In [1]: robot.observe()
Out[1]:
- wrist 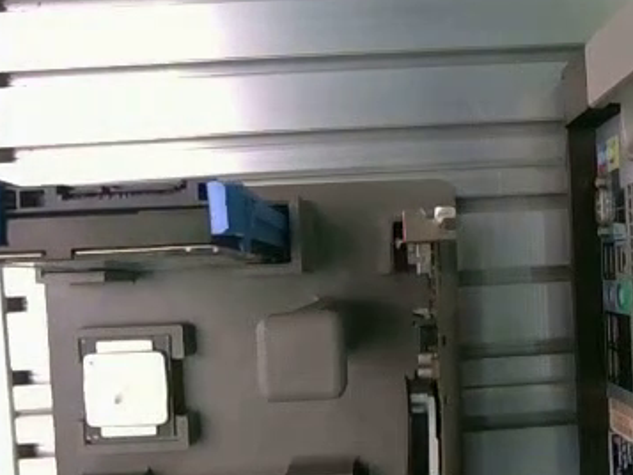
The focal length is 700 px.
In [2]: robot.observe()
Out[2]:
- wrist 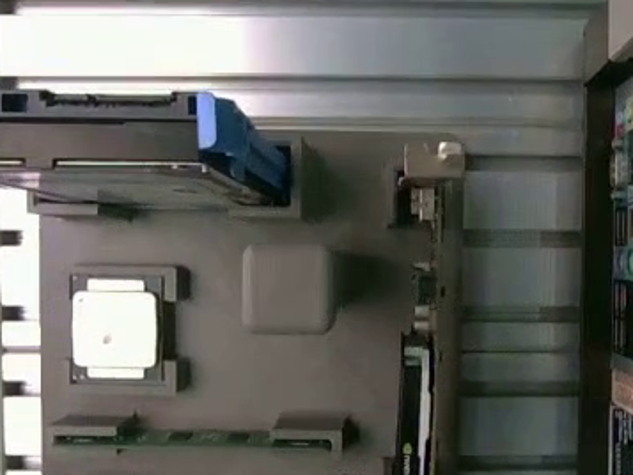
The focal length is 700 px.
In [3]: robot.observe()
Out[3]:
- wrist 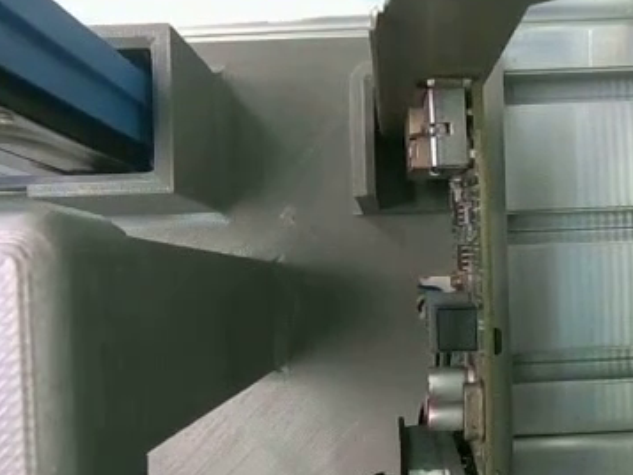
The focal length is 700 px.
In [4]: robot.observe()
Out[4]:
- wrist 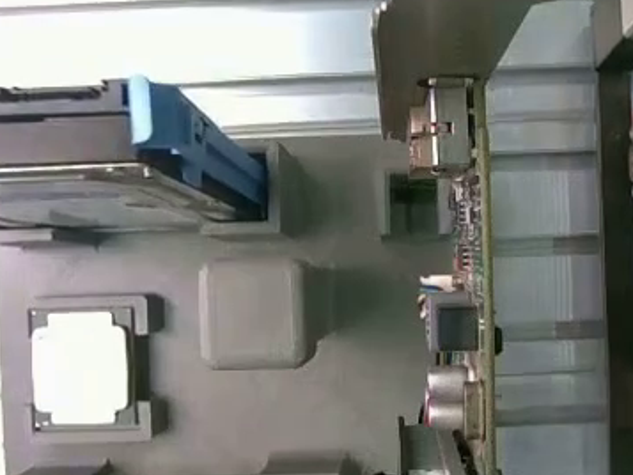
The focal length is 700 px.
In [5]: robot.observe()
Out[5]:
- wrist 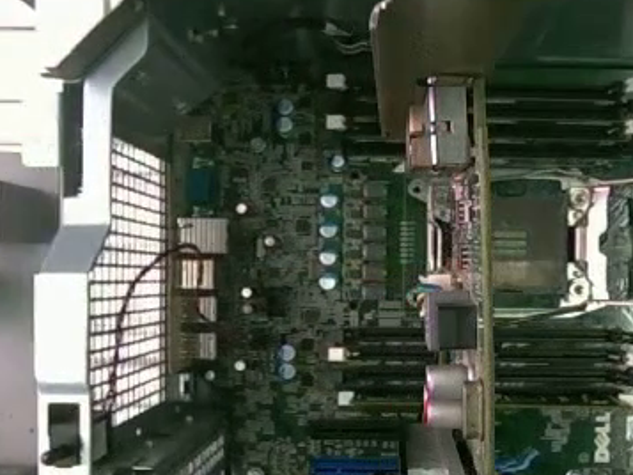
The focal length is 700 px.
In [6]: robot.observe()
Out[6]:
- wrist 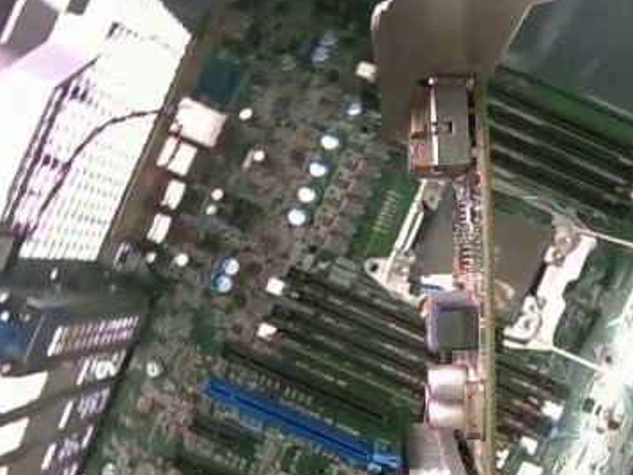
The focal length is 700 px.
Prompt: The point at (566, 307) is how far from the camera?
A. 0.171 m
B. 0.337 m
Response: B. 0.337 m

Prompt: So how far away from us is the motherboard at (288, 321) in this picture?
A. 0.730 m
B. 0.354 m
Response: B. 0.354 m

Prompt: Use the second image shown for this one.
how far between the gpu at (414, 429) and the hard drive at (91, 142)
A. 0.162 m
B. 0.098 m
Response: A. 0.162 m

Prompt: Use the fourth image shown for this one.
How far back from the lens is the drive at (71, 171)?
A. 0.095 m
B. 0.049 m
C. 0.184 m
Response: C. 0.184 m

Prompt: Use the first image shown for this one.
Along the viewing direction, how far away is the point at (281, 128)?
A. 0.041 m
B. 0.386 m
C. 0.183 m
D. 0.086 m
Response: B. 0.386 m

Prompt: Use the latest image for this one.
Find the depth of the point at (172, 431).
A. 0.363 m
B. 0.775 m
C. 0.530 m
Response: A. 0.363 m

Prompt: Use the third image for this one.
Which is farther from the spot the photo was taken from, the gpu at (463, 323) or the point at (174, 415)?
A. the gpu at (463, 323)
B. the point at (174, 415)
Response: A. the gpu at (463, 323)

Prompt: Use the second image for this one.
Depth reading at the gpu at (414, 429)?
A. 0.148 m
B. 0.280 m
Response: B. 0.280 m

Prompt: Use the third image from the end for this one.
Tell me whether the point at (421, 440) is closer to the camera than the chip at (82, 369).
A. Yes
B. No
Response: A. Yes

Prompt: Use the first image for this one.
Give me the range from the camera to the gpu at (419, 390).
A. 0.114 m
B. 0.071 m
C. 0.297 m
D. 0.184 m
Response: C. 0.297 m

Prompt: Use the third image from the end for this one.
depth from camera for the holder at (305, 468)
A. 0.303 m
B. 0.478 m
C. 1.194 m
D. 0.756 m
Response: A. 0.303 m

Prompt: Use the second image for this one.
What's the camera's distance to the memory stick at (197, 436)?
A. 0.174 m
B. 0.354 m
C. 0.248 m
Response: B. 0.354 m

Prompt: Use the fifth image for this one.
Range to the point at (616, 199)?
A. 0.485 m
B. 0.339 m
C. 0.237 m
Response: B. 0.339 m

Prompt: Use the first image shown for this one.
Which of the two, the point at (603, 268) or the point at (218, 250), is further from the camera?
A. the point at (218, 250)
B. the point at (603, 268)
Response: B. the point at (603, 268)

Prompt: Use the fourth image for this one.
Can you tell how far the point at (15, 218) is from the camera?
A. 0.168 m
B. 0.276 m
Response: B. 0.276 m

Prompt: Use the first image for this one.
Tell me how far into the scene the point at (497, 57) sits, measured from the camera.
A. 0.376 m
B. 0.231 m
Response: A. 0.376 m

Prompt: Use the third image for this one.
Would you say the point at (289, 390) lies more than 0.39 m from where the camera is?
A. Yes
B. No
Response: B. No

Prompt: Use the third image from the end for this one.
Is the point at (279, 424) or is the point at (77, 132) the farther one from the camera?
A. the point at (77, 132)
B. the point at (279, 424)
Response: B. the point at (279, 424)

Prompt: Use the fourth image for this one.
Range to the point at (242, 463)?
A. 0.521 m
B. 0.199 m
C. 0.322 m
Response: C. 0.322 m

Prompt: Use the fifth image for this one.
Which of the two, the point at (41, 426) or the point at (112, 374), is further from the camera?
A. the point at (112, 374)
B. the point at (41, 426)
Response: A. the point at (112, 374)

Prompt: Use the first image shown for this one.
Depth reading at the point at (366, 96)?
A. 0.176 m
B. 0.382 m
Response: B. 0.382 m

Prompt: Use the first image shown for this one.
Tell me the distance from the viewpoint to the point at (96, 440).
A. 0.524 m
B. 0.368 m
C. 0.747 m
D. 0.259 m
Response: B. 0.368 m

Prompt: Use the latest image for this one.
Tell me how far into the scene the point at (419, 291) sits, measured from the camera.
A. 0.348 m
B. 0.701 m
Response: A. 0.348 m

